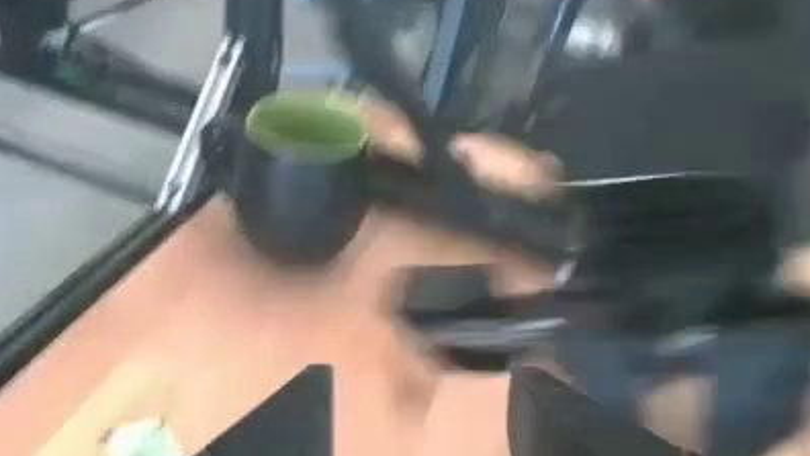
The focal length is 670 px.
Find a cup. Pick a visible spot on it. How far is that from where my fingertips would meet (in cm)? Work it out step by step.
Where the fingertips would meet: at (419, 415), depth ≈ 10.9 cm
Cup: at (297, 189), depth ≈ 45.3 cm
Forward = object depth - fingertip depth = 45.3 - 10.9 = 34.4 cm
Right of the fingertips ≈ -4.9 cm
Down from the fingertips ≈ -9.5 cm
Straight-line distance = √(forward² + right² + down²) = √(34.4² + (-4.9)² + (-9.5)²) = 36.0 cm
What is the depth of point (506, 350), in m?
0.246
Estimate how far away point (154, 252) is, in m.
0.499
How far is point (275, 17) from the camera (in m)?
0.521
